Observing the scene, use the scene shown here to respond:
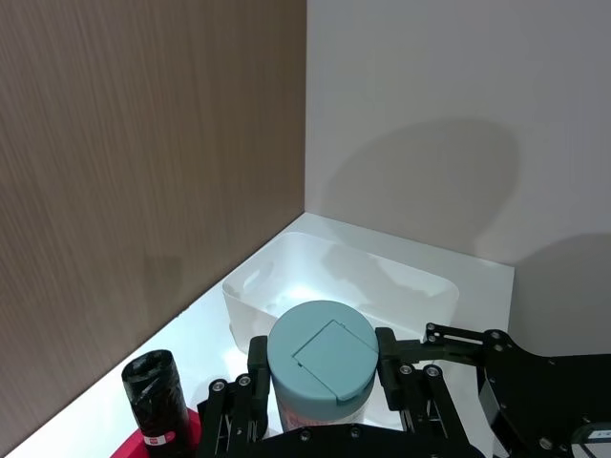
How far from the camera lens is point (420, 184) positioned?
786mm

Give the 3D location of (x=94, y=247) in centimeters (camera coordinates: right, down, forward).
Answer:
(-26.9, 3.0, 47.2)

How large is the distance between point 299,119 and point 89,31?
0.49m

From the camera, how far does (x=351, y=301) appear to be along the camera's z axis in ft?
2.15

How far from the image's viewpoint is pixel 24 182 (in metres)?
0.38

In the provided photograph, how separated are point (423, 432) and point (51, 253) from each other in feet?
1.45

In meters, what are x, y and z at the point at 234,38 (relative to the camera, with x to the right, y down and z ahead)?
(-0.115, -0.294, 0.595)

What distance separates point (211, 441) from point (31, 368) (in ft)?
1.38

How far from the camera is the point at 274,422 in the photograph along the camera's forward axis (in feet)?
1.56

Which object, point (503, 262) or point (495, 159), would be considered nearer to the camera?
point (495, 159)

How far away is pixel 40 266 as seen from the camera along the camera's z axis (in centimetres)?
41.8

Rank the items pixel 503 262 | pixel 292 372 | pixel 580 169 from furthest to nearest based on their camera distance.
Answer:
pixel 503 262, pixel 580 169, pixel 292 372

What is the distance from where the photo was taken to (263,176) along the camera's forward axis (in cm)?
76.7

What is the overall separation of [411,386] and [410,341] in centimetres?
11.7

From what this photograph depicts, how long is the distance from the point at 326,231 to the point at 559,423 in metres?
0.70

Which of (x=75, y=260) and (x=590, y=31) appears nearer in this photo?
(x=75, y=260)

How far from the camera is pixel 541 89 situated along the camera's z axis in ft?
2.02

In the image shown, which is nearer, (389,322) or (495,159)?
(389,322)

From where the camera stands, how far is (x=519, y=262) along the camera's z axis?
2.465 feet

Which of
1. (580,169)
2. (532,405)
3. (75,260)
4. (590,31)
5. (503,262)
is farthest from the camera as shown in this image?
(503,262)

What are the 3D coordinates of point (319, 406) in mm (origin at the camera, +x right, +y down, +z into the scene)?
(5, 79, 162)

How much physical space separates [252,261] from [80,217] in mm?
242

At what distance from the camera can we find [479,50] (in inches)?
24.99
